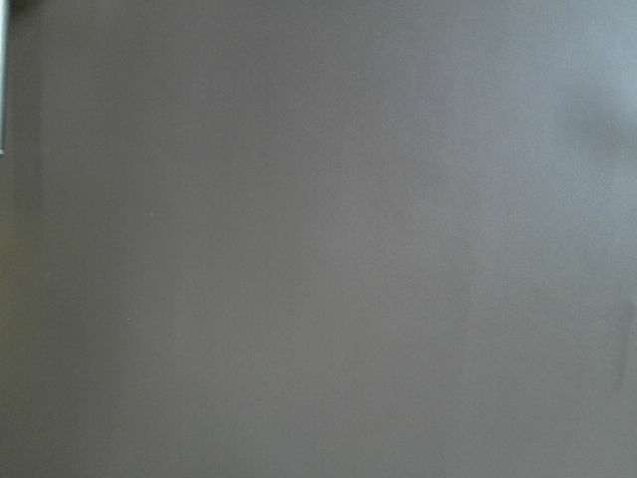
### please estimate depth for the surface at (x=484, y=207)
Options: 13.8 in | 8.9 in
13.8 in

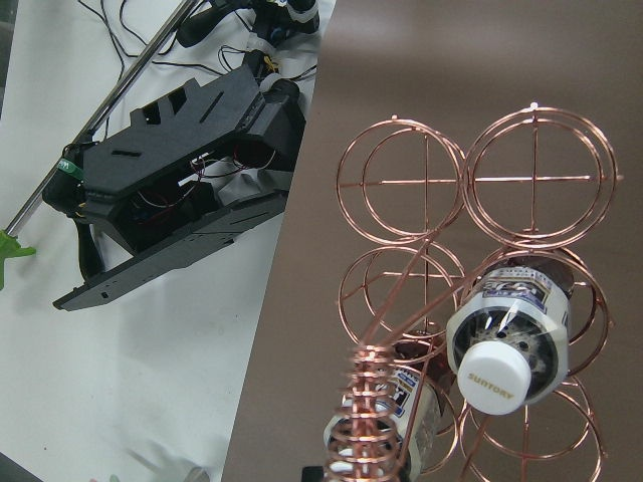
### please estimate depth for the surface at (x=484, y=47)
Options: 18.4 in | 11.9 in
18.4 in

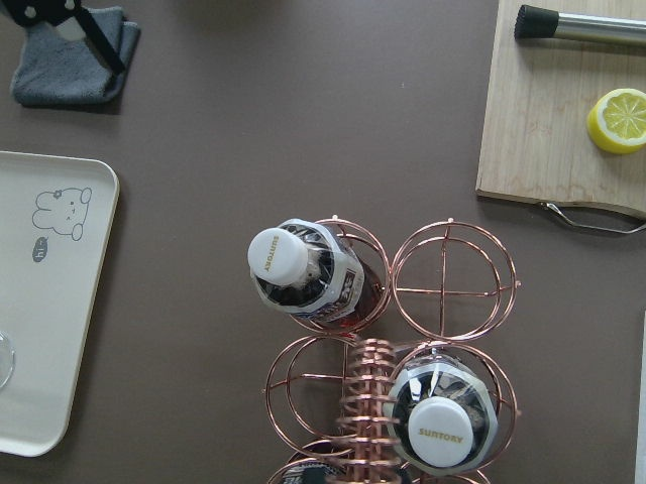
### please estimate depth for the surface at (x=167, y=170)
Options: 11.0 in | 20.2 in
20.2 in

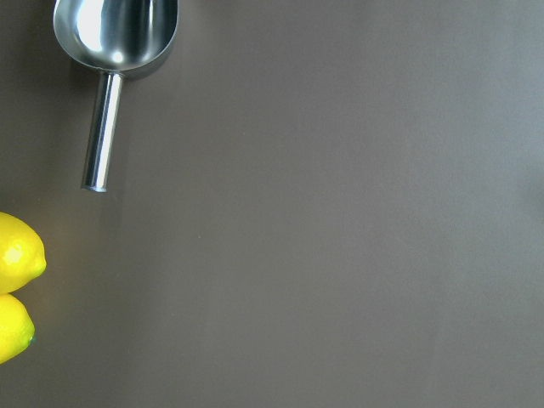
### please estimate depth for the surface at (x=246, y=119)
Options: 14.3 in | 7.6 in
14.3 in

